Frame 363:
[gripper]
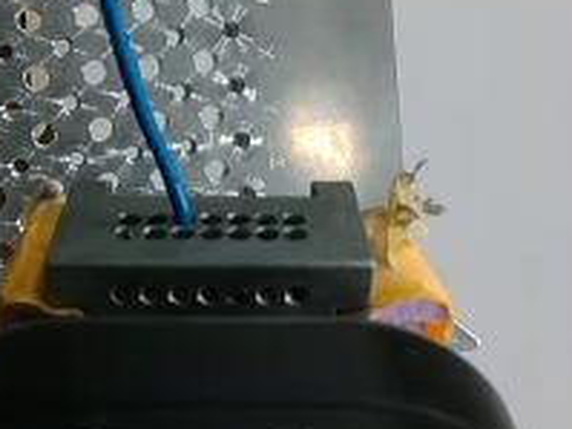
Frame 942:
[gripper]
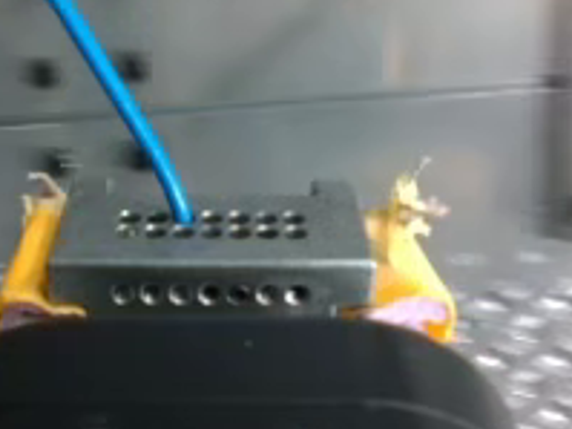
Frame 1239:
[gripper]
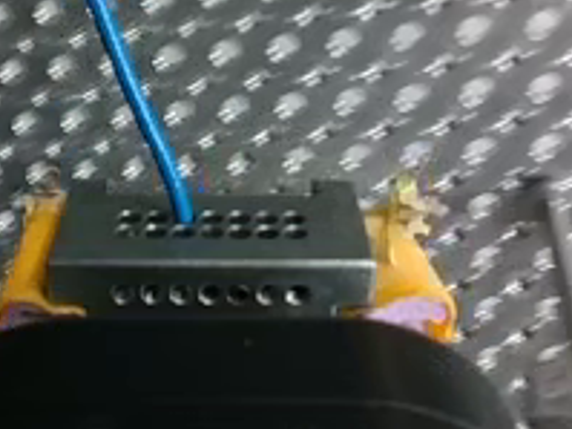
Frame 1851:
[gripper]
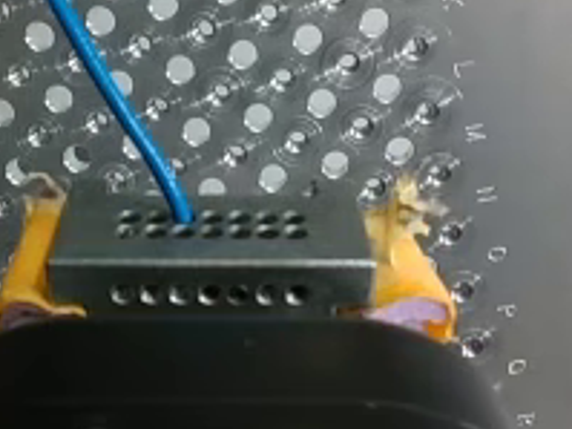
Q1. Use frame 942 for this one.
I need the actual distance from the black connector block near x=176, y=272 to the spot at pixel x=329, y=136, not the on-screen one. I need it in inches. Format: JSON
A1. {"answer_in": 6.7}

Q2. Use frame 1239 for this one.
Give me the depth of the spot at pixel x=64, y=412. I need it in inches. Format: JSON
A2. {"answer_in": 2.9}

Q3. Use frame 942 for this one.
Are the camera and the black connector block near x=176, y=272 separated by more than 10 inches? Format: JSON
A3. {"answer": false}

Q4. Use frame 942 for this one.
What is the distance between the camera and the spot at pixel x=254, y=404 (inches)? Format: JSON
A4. {"answer_in": 3.0}

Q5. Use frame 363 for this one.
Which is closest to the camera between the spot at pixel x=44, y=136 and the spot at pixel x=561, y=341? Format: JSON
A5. {"answer": "spot at pixel x=44, y=136"}

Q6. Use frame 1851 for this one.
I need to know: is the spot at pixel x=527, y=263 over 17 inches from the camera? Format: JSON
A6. {"answer": false}

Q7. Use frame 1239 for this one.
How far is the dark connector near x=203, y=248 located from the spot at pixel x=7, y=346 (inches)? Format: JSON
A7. {"answer_in": 1.5}

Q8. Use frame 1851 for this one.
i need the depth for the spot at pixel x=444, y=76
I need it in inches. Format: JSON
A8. {"answer_in": 10.3}

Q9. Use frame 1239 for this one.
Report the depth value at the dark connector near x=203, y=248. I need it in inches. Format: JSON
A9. {"answer_in": 4.6}

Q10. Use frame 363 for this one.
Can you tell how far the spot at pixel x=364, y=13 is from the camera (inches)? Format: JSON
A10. {"answer_in": 12.6}

